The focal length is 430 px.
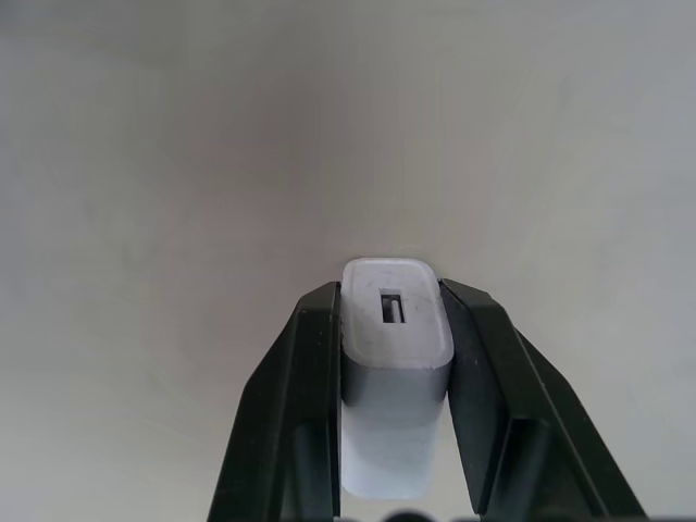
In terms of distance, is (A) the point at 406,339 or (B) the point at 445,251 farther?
(B) the point at 445,251

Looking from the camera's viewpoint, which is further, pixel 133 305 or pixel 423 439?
pixel 133 305

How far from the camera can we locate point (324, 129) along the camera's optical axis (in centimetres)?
9.0

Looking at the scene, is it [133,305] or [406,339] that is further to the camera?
[133,305]

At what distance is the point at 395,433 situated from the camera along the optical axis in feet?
0.292

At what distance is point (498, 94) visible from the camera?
0.279 feet

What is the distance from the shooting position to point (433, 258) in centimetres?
10.7

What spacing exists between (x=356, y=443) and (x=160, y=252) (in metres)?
0.066

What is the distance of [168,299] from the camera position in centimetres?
11.7

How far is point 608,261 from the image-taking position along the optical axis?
10.5 centimetres

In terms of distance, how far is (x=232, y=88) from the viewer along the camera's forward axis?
8.6cm

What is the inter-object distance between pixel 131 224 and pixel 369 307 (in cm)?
6.2

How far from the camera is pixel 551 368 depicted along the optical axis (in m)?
0.068

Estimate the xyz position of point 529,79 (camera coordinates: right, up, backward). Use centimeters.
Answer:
(3.5, 3.6, -8.3)

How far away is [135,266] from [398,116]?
3.02 inches

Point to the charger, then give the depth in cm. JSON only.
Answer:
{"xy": [395, 370], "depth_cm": 7.8}

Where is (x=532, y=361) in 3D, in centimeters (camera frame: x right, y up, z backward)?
(3.0, -1.6, -6.9)

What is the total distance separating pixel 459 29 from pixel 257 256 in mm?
67
